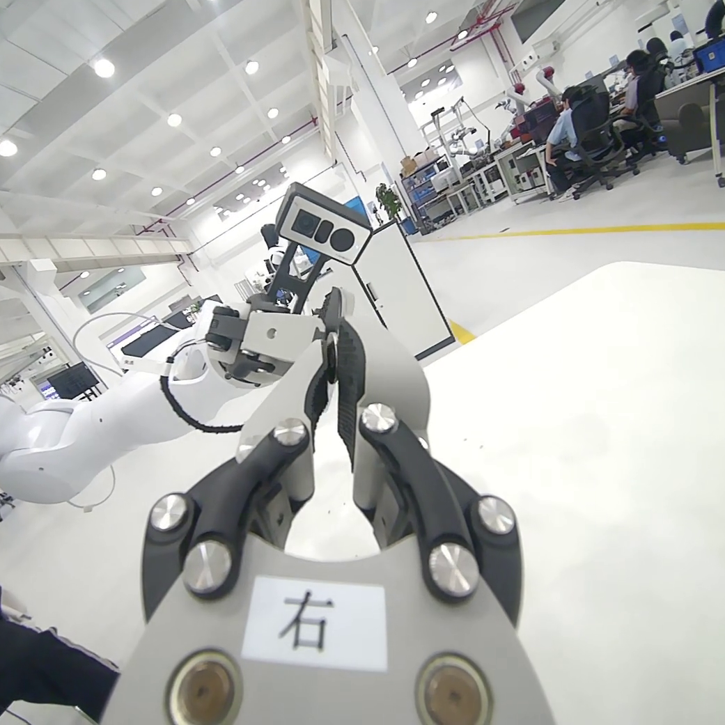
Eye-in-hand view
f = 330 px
Roughly how long would you say the white sticker at (x=300, y=621) is? [inches] Number only.
=> 1.0
